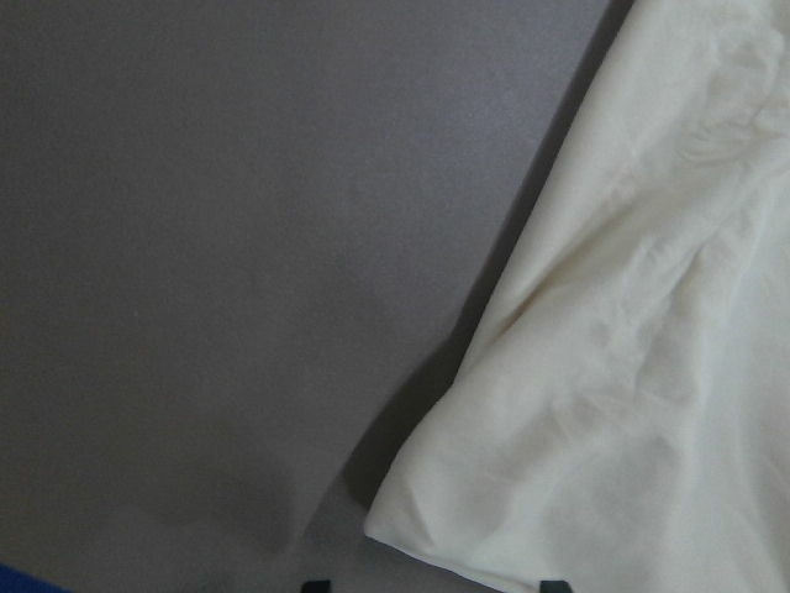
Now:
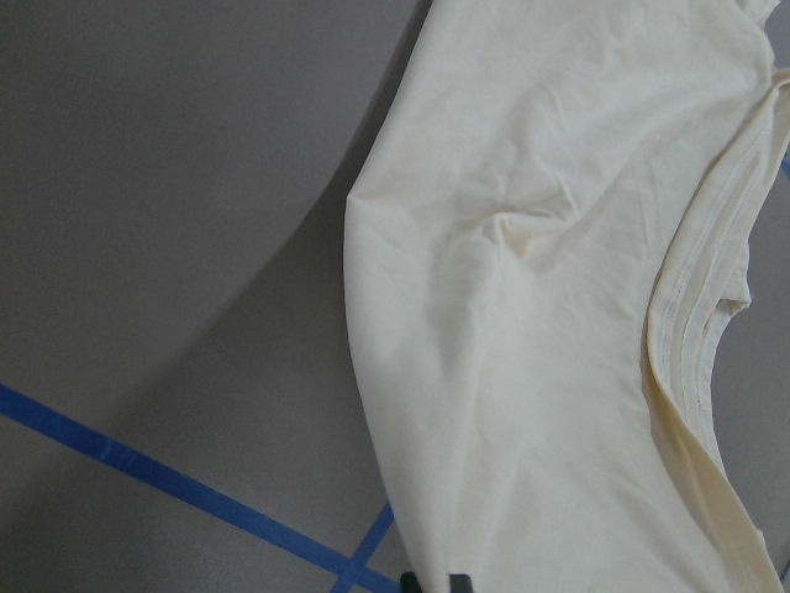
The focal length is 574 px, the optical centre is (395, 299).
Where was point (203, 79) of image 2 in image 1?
[348, 84]
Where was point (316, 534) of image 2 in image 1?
out of view
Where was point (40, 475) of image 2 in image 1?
out of view
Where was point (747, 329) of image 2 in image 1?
out of view
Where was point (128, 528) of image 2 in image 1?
out of view
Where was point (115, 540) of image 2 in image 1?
out of view
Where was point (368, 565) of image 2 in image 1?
out of view
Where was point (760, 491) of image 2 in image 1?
out of view
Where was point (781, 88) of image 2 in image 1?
out of view
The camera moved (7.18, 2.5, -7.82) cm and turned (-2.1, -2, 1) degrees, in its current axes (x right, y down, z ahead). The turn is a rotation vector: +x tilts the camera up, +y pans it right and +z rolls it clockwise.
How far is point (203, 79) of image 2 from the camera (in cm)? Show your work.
Match in image 1: (348, 84)
Lens distortion: small
Without the rotation = (348, 84) rotated by (2.1, 2, -1) degrees = (364, 61)
Disparity in x = 364 − 203 = 161 px
Pixels from centre = 364 − 395 = -31 px
Depth = (focal length × move right − pixels from centre × move ahead) ÷ disparity = (574 × 7.18 − (-31) × (-7.82)) ÷ 161 = (4121.32 − 242.42) ÷ 161 = 3878.9 ÷ 161 = 24.1 cm
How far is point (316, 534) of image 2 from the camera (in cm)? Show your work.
Match in image 1: out of view, so can't triangulate
Estimated depth ≈ 28.6 cm
